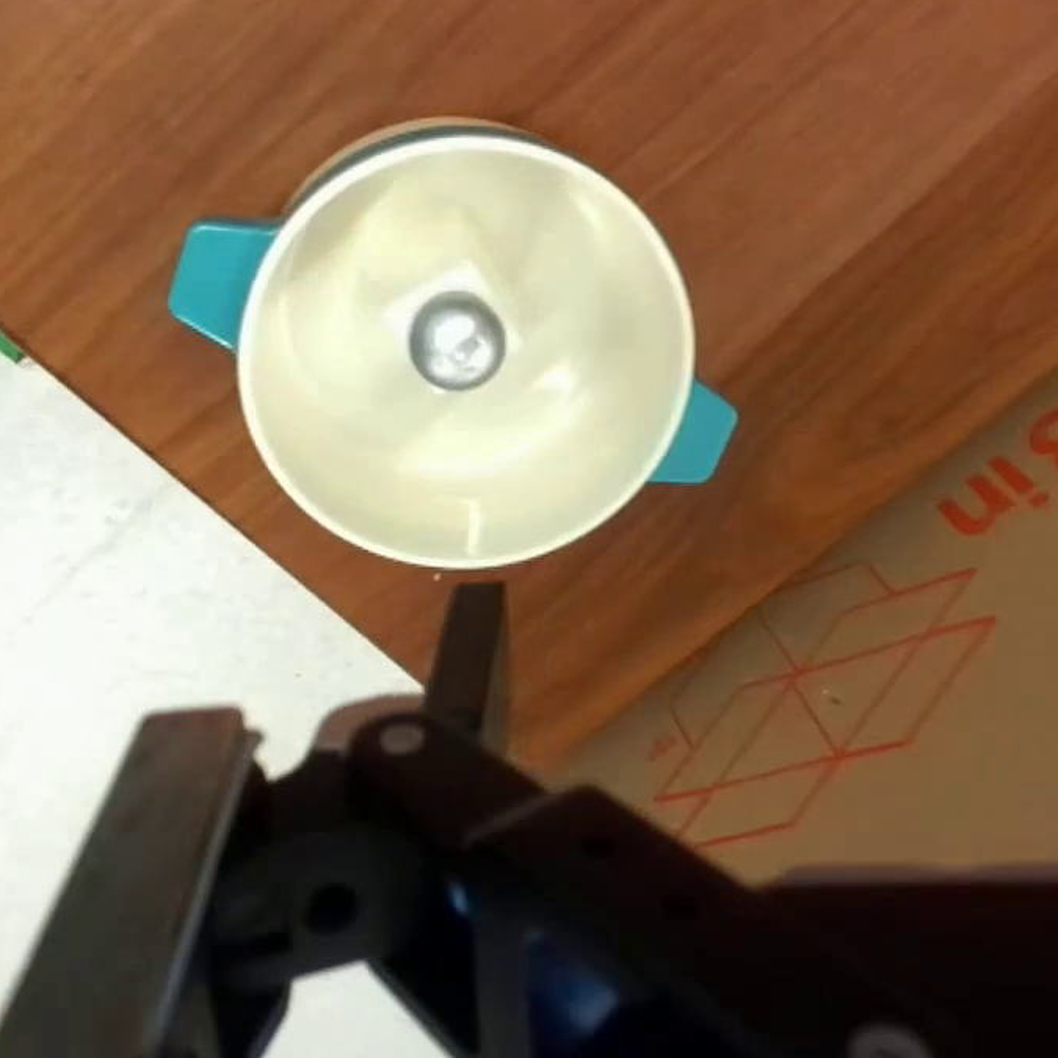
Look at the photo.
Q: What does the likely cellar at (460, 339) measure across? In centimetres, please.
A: Close to 2.4 centimetres.
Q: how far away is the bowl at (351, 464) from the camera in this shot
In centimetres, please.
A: It's about 36.2 centimetres away.
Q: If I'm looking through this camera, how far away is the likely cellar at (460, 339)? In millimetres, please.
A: I'd say 288 millimetres.
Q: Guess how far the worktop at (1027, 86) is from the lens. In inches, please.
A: That's 15.0 inches.
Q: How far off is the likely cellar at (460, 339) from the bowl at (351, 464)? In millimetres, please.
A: The distance is about 91 millimetres.
